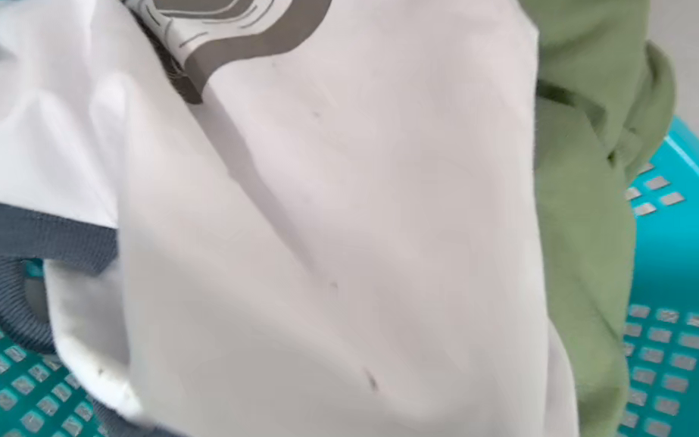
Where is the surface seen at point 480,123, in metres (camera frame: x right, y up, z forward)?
(0.037, 0.025, 0.146)

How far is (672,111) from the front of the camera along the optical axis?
22.5 centimetres

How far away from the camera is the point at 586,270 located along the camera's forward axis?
0.22 metres

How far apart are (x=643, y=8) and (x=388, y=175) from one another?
0.445 ft

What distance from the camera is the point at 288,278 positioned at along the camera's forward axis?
0.12 metres

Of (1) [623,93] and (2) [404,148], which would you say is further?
(1) [623,93]

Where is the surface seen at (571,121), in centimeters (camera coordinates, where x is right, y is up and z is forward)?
(8.8, 3.6, 20.7)

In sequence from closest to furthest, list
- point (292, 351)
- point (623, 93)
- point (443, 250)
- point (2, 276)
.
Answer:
point (292, 351) < point (443, 250) < point (2, 276) < point (623, 93)

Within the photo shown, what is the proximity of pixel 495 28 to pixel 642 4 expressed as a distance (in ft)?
0.27

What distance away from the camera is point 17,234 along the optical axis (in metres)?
0.15

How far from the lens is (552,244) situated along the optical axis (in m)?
0.21

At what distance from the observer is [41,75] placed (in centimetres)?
13.8

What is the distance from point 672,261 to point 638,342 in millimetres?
42

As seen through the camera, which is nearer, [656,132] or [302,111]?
[302,111]

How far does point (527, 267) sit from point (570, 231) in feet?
0.29

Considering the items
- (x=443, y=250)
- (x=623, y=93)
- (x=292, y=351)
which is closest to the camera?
(x=292, y=351)

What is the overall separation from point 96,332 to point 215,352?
0.206 feet

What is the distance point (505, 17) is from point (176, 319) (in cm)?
12.9

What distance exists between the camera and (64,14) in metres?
0.14

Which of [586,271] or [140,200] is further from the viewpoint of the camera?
[586,271]

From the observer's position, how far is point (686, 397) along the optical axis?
0.748ft

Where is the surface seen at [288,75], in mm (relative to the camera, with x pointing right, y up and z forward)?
(-18, 40, 149)

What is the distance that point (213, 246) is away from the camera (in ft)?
0.39
